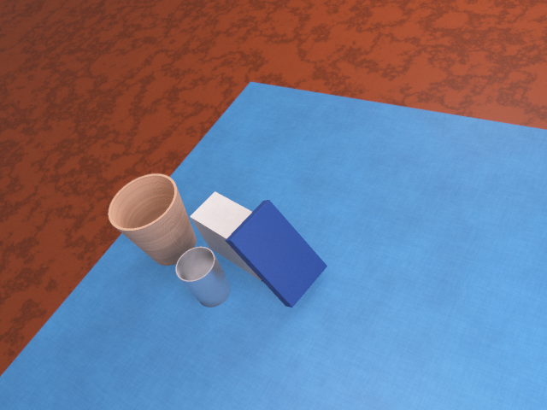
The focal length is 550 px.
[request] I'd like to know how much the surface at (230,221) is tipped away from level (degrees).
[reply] 0
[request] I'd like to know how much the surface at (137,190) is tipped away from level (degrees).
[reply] 81
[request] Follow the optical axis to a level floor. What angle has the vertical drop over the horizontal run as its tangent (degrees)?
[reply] 46
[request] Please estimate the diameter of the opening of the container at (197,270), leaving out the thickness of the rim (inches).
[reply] 1.7
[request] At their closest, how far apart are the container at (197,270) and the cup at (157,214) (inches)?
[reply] 1.5
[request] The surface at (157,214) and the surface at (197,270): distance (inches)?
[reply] 4.4
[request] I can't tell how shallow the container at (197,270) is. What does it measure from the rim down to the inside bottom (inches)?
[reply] 2.0
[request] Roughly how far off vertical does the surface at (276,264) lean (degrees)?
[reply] 36
